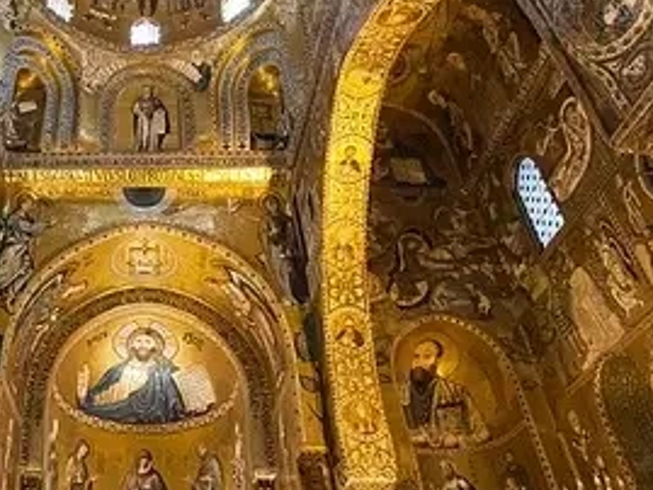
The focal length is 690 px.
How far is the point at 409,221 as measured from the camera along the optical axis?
1506cm

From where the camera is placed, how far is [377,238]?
14.8 m

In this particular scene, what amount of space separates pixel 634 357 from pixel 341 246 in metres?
4.41

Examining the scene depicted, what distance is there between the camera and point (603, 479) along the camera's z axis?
38.6ft

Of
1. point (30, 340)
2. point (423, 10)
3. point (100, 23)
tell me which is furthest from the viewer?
point (100, 23)

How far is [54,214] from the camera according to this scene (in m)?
12.8

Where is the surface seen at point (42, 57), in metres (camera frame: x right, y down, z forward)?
(-5.94, -3.99, 13.40)

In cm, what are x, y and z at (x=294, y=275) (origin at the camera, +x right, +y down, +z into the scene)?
(-69, 55, 1296)

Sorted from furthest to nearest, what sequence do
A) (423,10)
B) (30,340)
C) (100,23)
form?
1. (100,23)
2. (30,340)
3. (423,10)

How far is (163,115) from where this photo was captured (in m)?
14.2

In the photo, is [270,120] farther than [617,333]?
Yes

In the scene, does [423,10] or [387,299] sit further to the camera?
[387,299]

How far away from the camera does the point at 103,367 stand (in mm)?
14019

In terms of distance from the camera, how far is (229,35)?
14.5 meters

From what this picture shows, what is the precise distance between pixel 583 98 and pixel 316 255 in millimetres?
6563

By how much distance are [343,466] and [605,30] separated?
25.2 feet

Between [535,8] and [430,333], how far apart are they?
8346mm

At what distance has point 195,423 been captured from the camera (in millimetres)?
14049

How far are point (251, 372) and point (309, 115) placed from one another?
16.6ft

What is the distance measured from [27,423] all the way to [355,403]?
19.6ft

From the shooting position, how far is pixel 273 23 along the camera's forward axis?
1404cm

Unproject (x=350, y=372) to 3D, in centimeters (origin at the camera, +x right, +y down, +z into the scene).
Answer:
(26, 206, 1164)

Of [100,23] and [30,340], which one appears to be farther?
[100,23]
